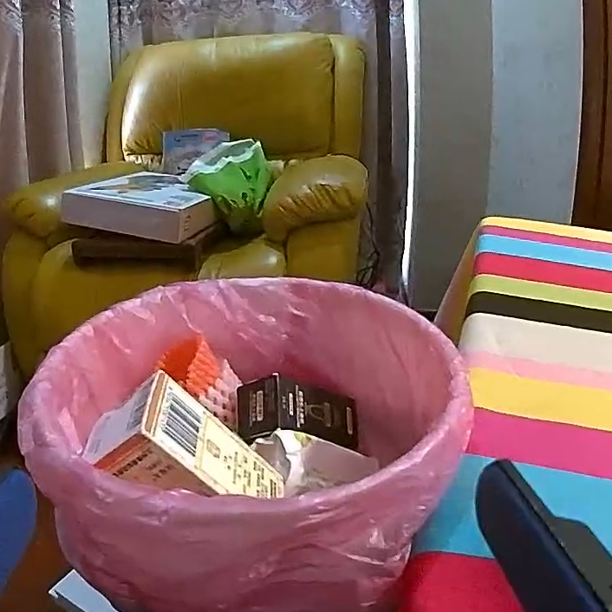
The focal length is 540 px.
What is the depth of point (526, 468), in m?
0.245
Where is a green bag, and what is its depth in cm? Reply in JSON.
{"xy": [232, 179], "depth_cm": 128.9}
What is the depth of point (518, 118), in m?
1.241
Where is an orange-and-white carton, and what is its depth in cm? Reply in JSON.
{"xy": [189, 443], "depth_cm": 24.9}
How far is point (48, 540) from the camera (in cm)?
104.8
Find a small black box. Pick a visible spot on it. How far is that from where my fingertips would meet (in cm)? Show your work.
Where the fingertips would meet: at (258, 457), depth ~ 13.1 cm
Small black box: at (299, 411), depth ~ 35.2 cm
Forward = object depth - fingertip depth = 35.2 - 13.1 = 22.1 cm
Right of the fingertips ~ 2.7 cm
Down from the fingertips ~ 2.8 cm
Straight-line distance = sqrt(forward**2 + right**2 + down**2) = sqrt(22.1**2 + 2.7**2 + 2.8**2) = 22.4 cm
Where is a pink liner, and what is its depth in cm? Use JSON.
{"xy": [249, 528], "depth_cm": 18.9}
